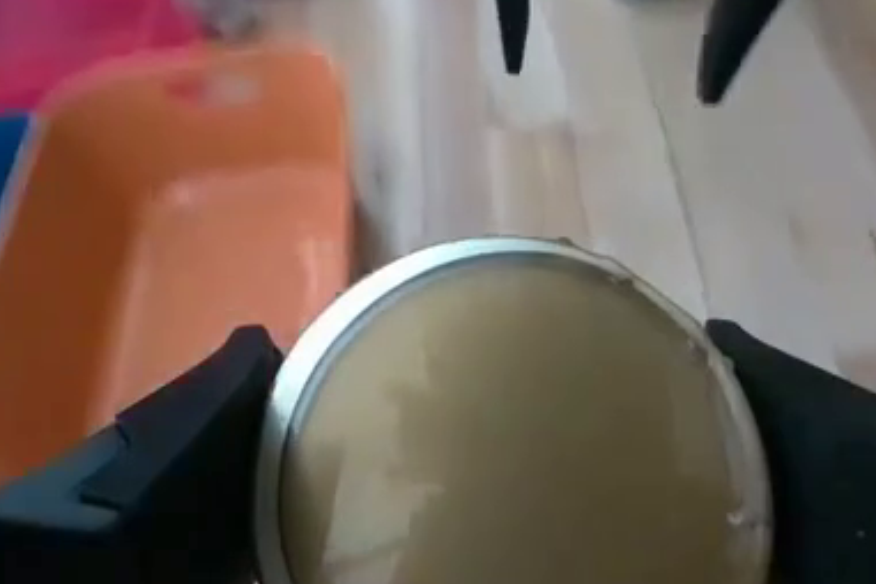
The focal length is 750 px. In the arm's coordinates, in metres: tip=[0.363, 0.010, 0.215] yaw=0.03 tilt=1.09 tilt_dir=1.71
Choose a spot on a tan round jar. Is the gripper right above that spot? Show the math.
Tan round jar: at (513, 435)
Spot straight below the gripper: (485, 364)
Error right in the picture ≈ 0.004 m
Error up in the picture ≈ -0.019 m
Picture right, in the arm's axes = (cos(yaw), sin(yaw)) = (cos(0.03), sin(0.03)) = (1.000, 0.030)
Picture up, in the arm's axes = (-sin(yaw), cos(yaw)) = (-0.030, 1.000)
Move = error right × picture right + error up × picture up = 0.004 × (1.000, 0.030) + (-0.019) × (-0.030, 1.000) = (0.005, -0.019) m
Goal = tip + move = (0.363, 0.010) + (0.005, -0.019) = (0.368, -0.009) m
Length of the move = √(0.005² + (-0.019)²) = 0.01965 m
Lined up (within 0.02 m)? 0.01965 < 0.02, so yes
